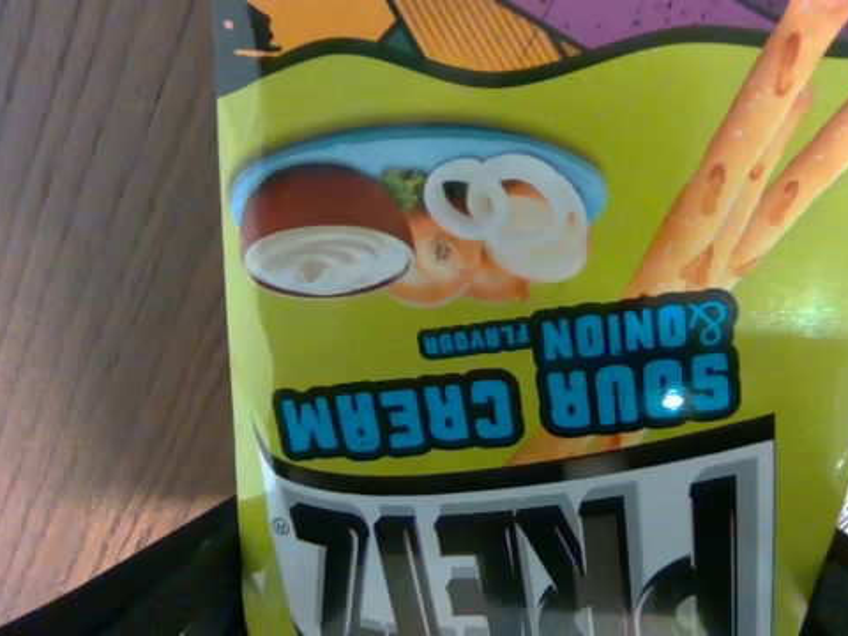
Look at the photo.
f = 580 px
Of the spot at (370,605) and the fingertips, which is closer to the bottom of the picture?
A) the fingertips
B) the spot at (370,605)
B) the spot at (370,605)

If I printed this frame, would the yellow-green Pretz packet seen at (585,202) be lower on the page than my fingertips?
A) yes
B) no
B) no

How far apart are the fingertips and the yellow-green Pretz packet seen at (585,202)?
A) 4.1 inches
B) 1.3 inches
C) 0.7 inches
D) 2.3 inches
D) 2.3 inches

